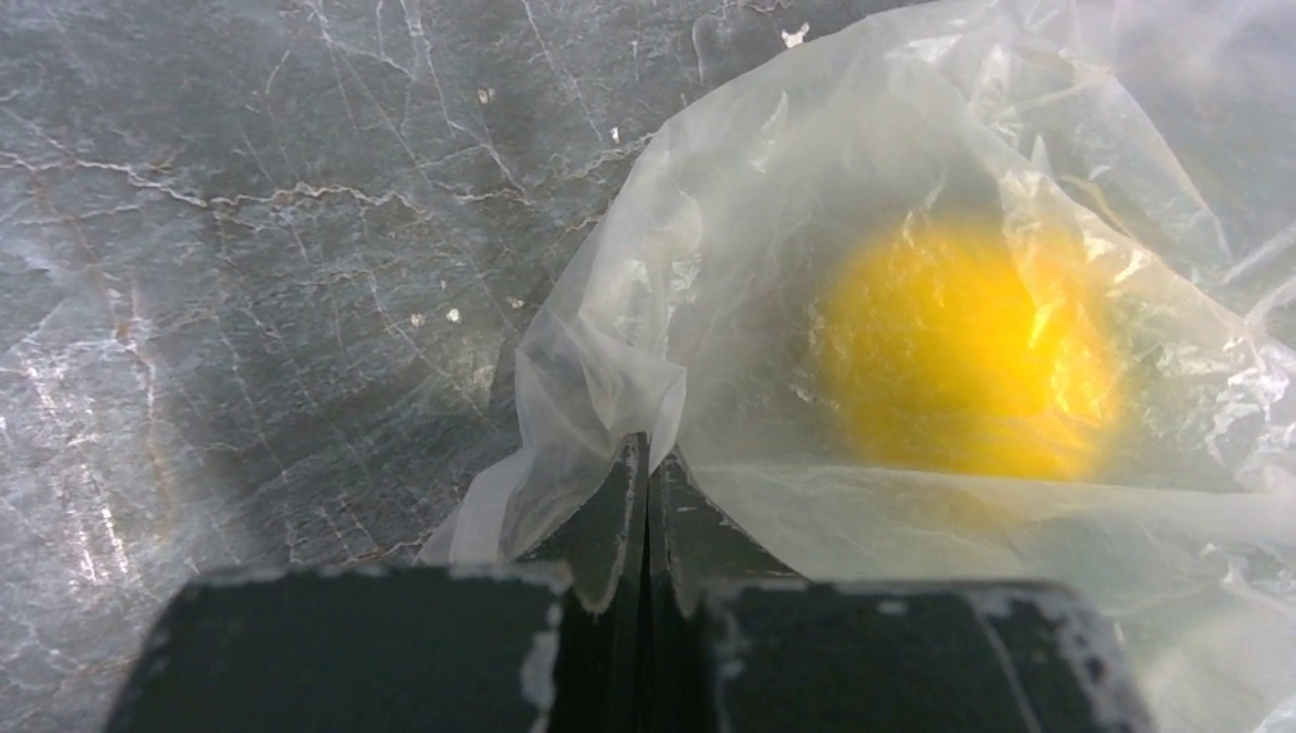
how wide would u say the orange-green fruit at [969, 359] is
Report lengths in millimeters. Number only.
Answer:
69
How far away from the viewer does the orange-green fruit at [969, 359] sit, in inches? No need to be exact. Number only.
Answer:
7
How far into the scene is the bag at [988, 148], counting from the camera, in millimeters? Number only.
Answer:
182
